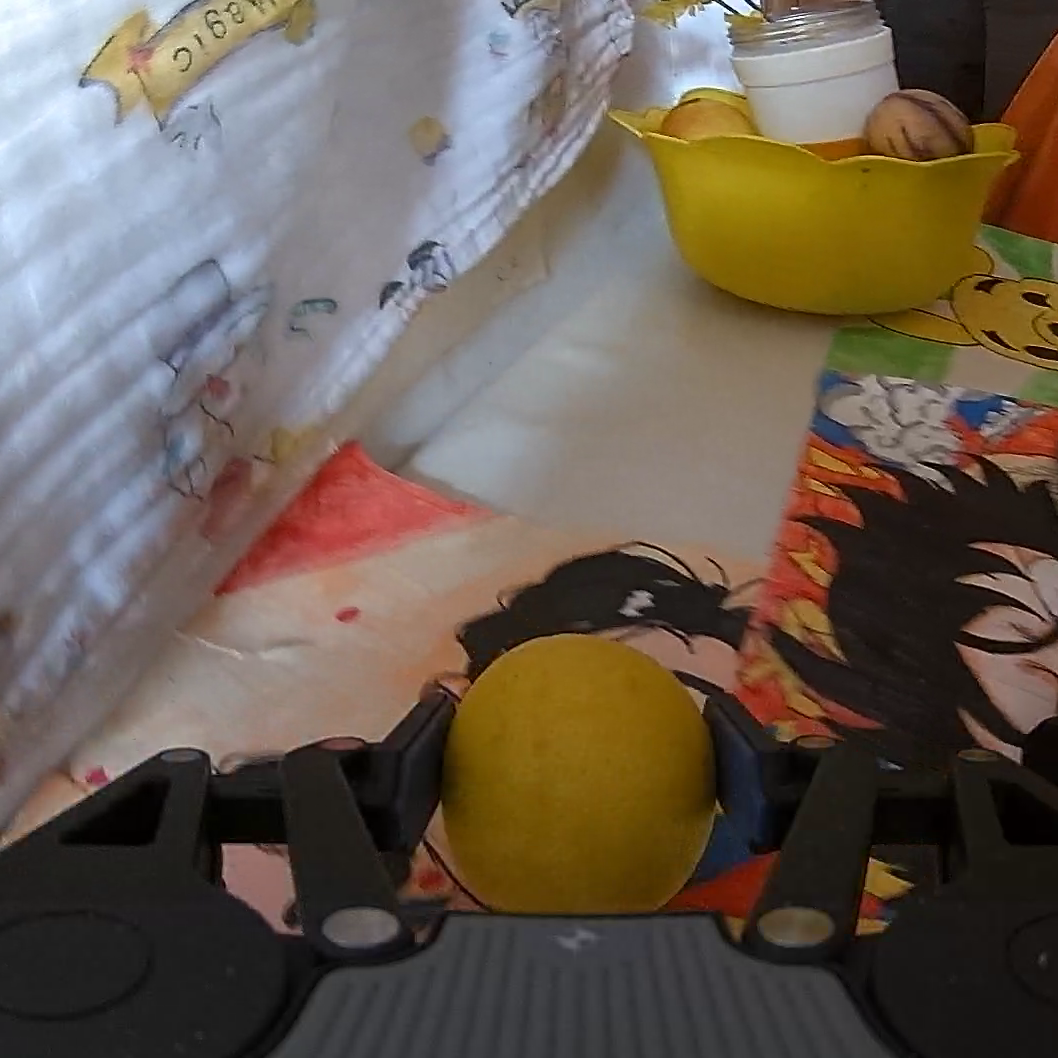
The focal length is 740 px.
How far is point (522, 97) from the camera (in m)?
0.251
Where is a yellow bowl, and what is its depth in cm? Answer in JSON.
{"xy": [780, 223], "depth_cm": 30.8}
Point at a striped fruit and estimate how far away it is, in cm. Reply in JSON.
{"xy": [913, 124], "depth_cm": 25.9}
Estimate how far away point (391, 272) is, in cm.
23.1
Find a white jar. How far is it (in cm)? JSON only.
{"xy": [813, 70], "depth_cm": 27.8}
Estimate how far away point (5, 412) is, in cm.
10.3
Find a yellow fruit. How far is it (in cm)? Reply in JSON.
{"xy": [580, 779], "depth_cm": 11.4}
